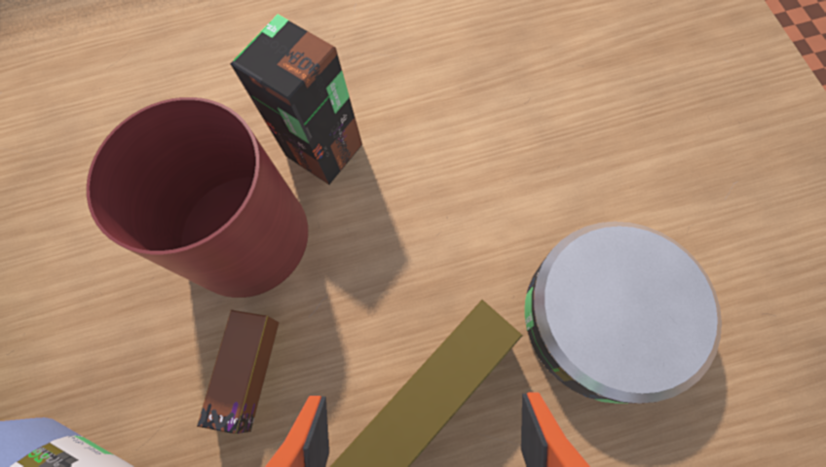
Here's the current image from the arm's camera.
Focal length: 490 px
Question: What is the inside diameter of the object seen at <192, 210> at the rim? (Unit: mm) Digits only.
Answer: 69

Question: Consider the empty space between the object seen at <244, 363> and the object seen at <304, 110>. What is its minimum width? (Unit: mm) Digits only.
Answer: 83

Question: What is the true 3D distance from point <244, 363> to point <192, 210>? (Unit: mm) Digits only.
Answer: 99

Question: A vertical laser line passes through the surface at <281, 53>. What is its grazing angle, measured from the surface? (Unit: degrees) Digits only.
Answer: 90

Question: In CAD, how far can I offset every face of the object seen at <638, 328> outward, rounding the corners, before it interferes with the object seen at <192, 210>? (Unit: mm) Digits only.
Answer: 124

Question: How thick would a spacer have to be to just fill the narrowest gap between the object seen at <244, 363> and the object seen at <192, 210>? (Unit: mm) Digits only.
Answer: 11

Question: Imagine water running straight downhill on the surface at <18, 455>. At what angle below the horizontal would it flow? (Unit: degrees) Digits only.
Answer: 50

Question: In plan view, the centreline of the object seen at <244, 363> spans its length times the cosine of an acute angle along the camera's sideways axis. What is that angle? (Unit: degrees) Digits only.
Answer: 80

